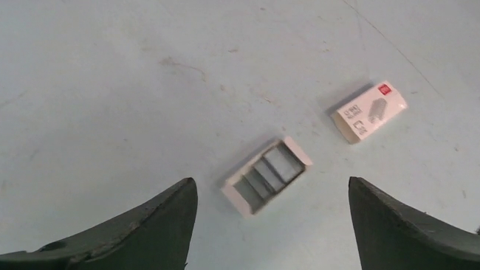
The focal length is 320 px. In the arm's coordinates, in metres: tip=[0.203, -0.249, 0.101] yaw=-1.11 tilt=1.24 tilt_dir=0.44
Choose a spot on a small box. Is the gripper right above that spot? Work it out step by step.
Small box: pixel (379, 105)
Where the gripper would land: (263, 214)
Offset right in the picture ≈ 0.091 m
Offset up in the picture ≈ 0.084 m
Picture right, in the arm's axes = (cos(yaw), sin(yaw)) = (cos(-1.11), sin(-1.11)) = (0.445, -0.896)
Picture up, in the arm's axes = (-sin(yaw), cos(yaw)) = (0.896, 0.445)
Move = offset right × picture right + offset up × picture up = 0.091 × (0.445, -0.896) + 0.084 × (0.896, 0.445) = (0.116, -0.044) m
Goal = tip + move = (0.203, -0.249) + (0.116, -0.044) = (0.319, -0.293) m
Distance to move = √(0.116² + (-0.044)²) = 0.124 m
Lined up (within 0.02 m)? 0.124 ≥ 0.02, so no
